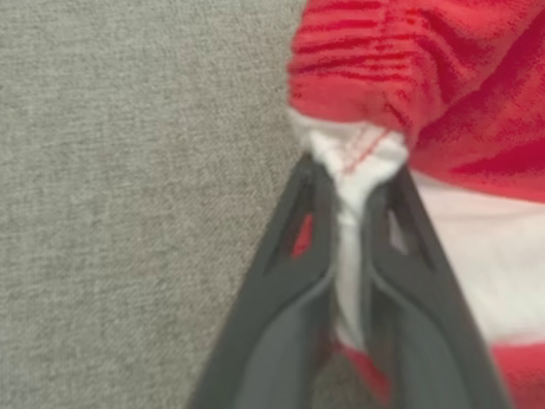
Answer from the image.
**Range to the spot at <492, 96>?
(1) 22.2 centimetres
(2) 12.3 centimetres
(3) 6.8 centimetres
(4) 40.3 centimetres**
(2) 12.3 centimetres

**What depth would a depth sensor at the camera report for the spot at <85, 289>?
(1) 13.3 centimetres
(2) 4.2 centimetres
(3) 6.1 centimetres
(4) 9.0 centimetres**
(1) 13.3 centimetres

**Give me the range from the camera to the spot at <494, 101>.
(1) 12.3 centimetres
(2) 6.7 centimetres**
(1) 12.3 centimetres

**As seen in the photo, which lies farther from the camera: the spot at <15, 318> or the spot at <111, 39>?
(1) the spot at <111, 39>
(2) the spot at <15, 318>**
(1) the spot at <111, 39>

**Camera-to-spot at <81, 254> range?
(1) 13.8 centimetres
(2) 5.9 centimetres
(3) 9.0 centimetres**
(1) 13.8 centimetres

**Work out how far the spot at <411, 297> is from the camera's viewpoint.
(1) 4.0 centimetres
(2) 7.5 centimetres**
(2) 7.5 centimetres

